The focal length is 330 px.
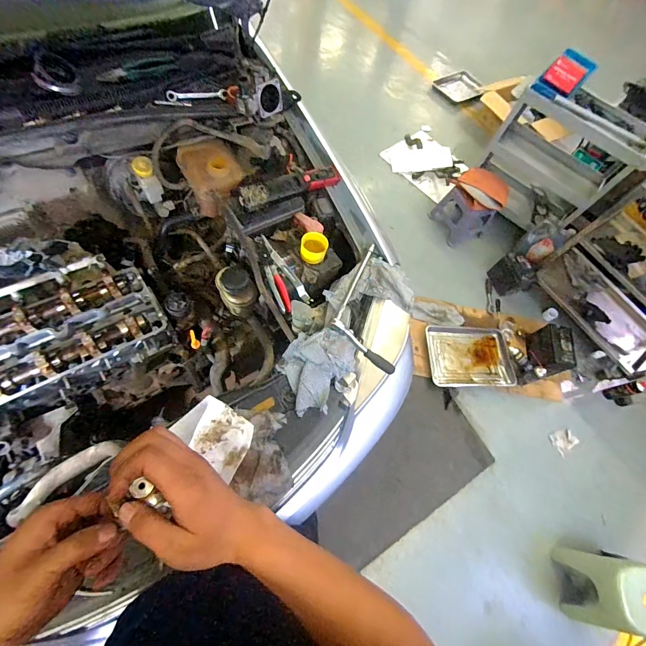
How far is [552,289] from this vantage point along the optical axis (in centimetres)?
205.0

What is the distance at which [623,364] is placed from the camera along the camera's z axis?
182.9cm

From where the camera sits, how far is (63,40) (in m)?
0.729

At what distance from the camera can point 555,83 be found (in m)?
1.705

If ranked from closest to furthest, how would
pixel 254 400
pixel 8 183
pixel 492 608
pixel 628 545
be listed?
1. pixel 254 400
2. pixel 8 183
3. pixel 492 608
4. pixel 628 545

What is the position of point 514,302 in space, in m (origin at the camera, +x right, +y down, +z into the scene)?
(1.175, -0.123, 2.040)

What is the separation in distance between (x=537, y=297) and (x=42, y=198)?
241.7 cm

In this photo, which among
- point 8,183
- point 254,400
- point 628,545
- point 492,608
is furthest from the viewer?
point 628,545

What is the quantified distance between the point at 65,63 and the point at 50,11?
0.349 ft

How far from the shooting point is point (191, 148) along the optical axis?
857 millimetres

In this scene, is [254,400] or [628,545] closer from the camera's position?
[254,400]

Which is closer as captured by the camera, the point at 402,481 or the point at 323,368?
the point at 323,368

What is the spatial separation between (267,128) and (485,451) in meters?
1.656

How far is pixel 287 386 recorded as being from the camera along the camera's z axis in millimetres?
777

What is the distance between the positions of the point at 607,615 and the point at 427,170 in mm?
2414

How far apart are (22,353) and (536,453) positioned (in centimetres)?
205.8

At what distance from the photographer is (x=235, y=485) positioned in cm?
68.3

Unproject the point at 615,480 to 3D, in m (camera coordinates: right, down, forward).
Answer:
(1.432, 0.769, 1.629)

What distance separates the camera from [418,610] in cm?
132.0

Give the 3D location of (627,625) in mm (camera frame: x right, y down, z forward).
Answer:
(1079, 1071, 1179)

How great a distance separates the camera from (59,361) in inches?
28.89

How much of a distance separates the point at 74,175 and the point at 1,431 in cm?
66.7

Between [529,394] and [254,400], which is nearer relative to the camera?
[254,400]
